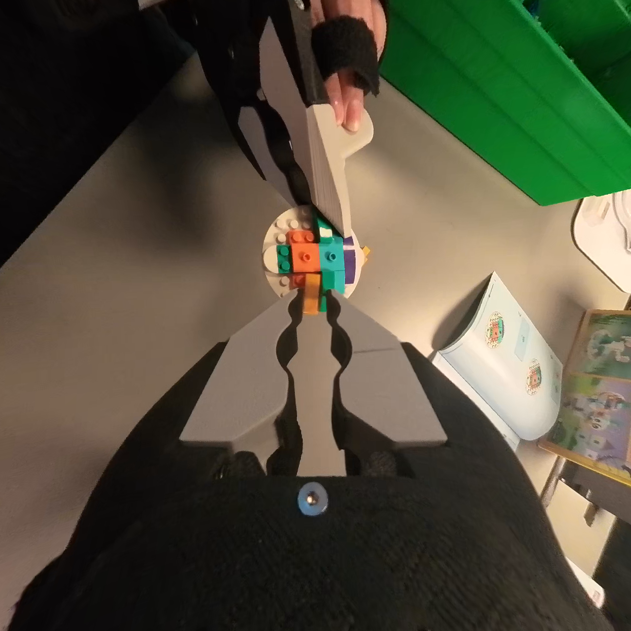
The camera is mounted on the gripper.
Is the spot at pixel column 74, row 335 out past 300 millimeters from the camera? (Y/N)
N
What is the distance between the spot at pixel column 625, row 157 and the spot at pixel column 379, row 172, measured point to point?
About 204 millimeters
Which is nearer in depth, the spot at pixel column 491, row 101 or the spot at pixel column 24, row 548?
The spot at pixel column 24, row 548
What's the z-distance of the spot at pixel column 403, row 511 from the camera?
About 48 millimeters
Need depth of the spot at pixel column 379, row 172 from the camera.
About 254 millimeters
Next, the distance between the spot at pixel column 24, row 548 and the spot at pixel column 464, row 306.
About 413 millimeters
How far are the spot at pixel column 491, row 101 and the spot at pixel column 403, row 511 from each other?
About 313 millimeters
